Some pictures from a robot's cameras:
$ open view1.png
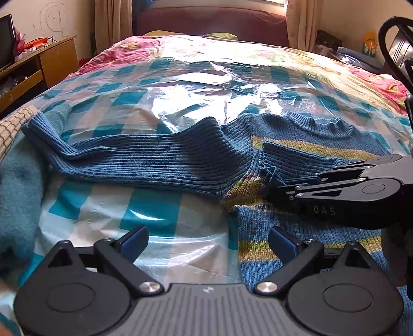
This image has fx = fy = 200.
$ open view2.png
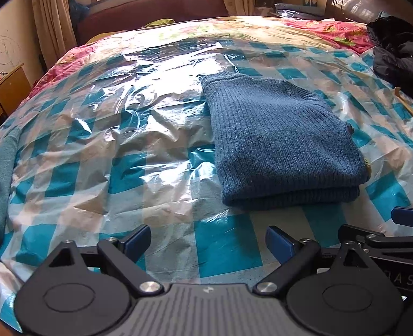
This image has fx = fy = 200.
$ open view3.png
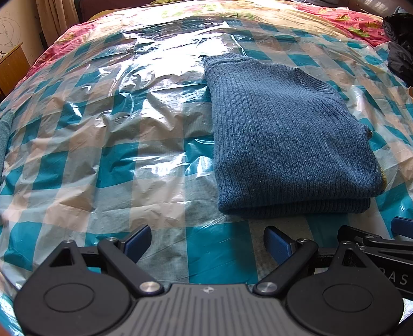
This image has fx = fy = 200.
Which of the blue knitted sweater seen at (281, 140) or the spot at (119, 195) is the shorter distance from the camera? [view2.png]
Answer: The blue knitted sweater seen at (281, 140).
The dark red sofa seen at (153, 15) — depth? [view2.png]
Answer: Around 157.9 centimeters.
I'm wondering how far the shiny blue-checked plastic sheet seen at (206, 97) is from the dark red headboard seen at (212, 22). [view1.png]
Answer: Around 188.6 centimeters.
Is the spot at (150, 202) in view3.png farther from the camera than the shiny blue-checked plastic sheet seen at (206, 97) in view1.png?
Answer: No.
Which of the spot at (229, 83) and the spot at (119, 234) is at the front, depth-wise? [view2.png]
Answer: The spot at (119, 234).
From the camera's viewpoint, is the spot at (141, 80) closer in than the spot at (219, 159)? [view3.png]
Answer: No.
